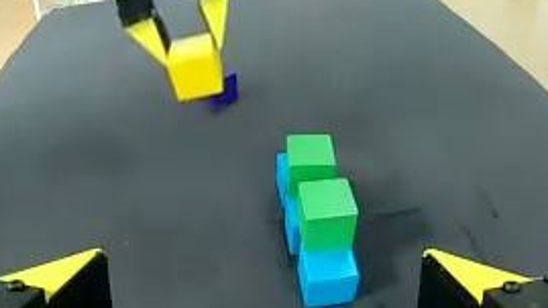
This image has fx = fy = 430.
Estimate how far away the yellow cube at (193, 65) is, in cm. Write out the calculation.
True span ≈ 4.0 cm
Edges: (187, 37), (201, 96)
Apparent span = √((201 - 187)² + (96 - 37)²) = 61 px
Depth = focal length × true span / apparent span = 430 × 4.0 / 61 = 28.2 cm
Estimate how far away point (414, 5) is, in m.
0.670
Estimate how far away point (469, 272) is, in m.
0.087
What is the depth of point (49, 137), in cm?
37.6
